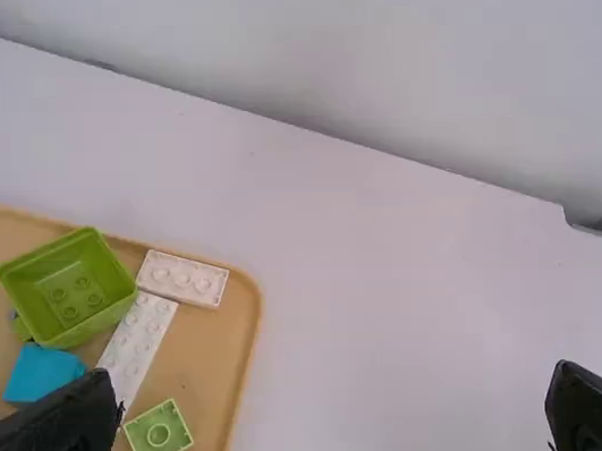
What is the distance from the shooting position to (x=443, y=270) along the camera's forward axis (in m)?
0.419

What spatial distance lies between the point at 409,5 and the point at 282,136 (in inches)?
6.93

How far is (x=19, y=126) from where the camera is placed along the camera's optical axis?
411 mm

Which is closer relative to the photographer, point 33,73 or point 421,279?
point 421,279

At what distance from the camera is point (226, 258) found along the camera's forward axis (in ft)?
1.246

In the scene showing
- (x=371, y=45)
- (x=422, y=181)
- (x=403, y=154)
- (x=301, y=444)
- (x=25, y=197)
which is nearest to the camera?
(x=301, y=444)

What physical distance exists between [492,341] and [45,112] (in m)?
0.462

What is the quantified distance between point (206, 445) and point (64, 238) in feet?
0.553

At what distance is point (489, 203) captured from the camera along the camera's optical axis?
0.482 meters

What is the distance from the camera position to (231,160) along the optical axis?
439 millimetres

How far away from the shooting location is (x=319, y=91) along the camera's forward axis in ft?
1.553

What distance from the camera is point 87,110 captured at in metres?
0.437

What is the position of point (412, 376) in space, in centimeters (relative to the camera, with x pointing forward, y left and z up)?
(35.4, -9.1, -12.3)

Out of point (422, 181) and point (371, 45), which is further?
point (422, 181)

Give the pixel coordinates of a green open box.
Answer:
[71,288]

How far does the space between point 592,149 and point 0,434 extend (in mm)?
550

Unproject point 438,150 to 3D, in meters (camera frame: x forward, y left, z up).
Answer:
(0.506, -0.160, 0.088)

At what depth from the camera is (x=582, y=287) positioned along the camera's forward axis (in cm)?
44.3
